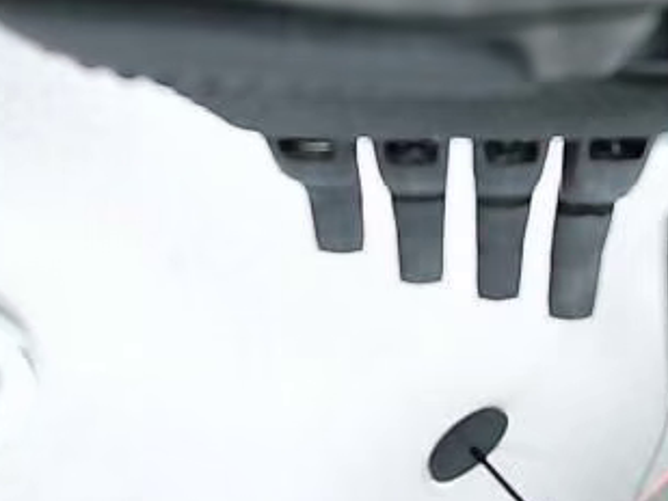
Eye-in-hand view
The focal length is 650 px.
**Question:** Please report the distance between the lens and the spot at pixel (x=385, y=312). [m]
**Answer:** 1.112

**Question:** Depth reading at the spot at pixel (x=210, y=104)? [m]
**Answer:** 0.082

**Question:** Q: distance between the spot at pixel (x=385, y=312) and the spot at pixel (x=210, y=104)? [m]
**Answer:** 1.042

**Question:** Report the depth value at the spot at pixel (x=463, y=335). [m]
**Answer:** 1.246

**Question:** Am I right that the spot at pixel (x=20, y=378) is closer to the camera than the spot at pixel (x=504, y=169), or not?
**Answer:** no

